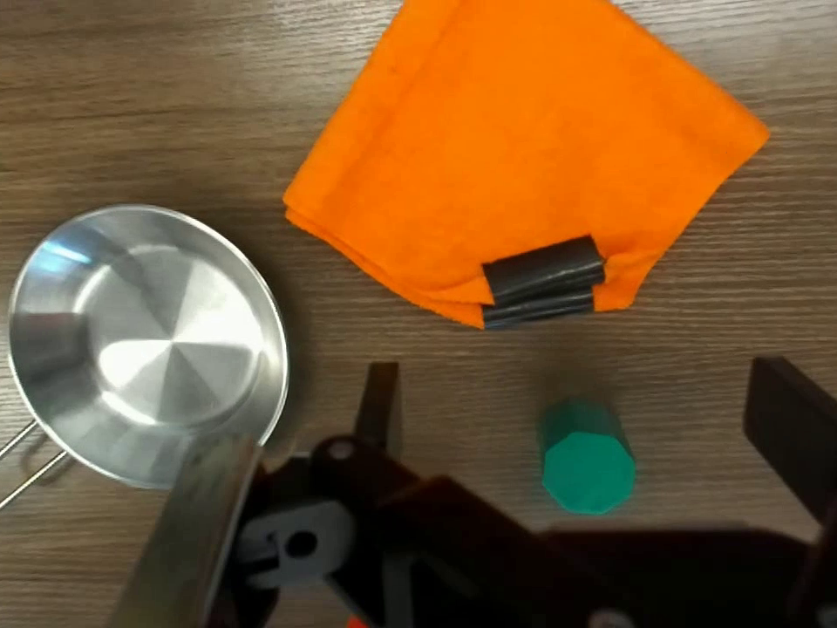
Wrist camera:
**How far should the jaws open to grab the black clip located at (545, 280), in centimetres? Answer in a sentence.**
The span of the black clip located at (545, 280) from edge to edge is 3.2 centimetres.

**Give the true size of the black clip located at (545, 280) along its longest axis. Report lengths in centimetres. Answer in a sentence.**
The longest measurement of the black clip located at (545, 280) is around 5.0 centimetres.

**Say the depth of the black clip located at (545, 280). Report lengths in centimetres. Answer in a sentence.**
The range from the camera to the black clip located at (545, 280) is 28.0 centimetres.

